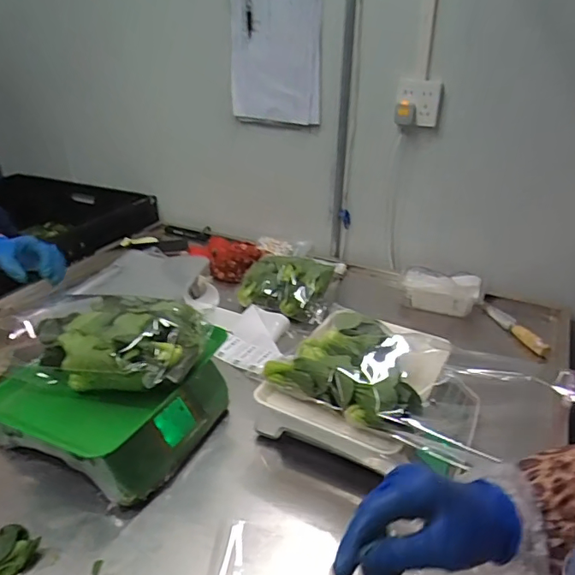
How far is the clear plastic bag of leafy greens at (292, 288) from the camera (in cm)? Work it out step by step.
Opposite edges: (244, 273), (324, 296)
Actual size ≈ 17.9 cm
Size in the image = √((324 - 244)² + (296 - 273)²) = 83 px
Focal length ≈ 490 px
Depth = focal length × actual size / size in the image = 490 × 17.9 / 83 = 105.7 cm
